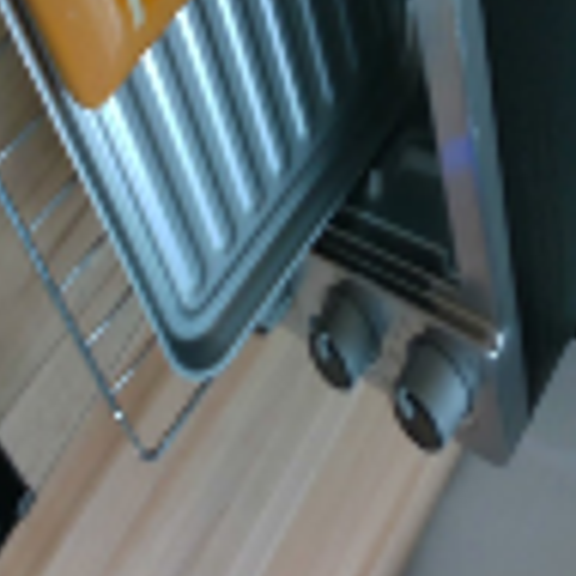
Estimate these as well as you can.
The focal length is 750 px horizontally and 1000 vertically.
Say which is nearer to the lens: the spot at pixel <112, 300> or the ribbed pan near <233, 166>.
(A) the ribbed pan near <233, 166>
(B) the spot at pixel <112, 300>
(A)
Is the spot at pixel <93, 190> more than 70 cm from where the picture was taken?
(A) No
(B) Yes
(A)
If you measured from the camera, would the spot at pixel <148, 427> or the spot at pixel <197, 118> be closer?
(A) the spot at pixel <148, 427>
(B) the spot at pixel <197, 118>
(B)
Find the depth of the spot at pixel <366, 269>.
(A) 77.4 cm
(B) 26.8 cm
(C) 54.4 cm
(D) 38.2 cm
(D)
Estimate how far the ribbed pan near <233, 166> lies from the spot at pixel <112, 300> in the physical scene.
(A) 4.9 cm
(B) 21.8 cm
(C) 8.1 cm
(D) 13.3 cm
(D)
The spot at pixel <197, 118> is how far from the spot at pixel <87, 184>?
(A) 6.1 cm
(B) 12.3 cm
(A)
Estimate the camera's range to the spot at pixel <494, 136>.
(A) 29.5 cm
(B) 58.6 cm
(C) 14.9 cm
(A)
